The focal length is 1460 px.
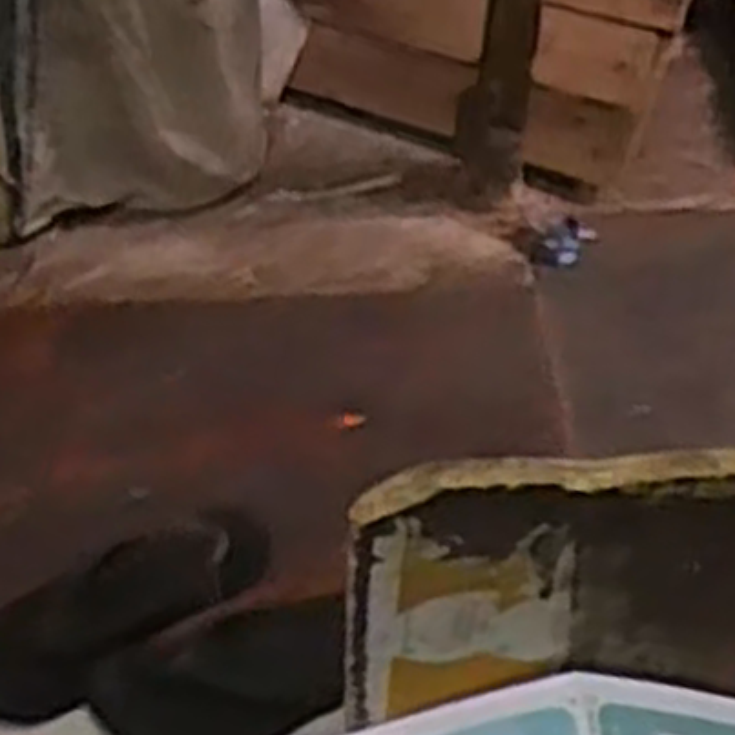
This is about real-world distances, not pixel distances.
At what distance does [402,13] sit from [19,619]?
987 mm

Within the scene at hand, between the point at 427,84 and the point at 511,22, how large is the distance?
27.7cm

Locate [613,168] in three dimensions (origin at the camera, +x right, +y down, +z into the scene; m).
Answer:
(0.286, -0.232, 1.680)

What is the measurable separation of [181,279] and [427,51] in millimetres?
508

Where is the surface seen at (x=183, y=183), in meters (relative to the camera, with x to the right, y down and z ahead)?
(-0.206, -0.207, 1.631)

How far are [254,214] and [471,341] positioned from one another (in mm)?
351

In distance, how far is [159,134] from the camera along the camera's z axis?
159.0cm

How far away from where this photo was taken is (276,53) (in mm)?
1792

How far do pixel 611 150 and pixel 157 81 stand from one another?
20.59 inches

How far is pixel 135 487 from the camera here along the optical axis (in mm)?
1263

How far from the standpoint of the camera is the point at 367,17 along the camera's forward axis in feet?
5.853

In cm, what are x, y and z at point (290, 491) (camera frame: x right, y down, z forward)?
(-7.1, 11.4, 136.0)

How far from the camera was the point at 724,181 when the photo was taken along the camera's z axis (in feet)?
5.699

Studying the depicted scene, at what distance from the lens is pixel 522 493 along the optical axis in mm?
672

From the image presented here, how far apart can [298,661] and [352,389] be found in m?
0.327

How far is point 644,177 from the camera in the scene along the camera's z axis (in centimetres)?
170.1

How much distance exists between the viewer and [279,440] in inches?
53.54

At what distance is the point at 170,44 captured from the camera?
1.506 m
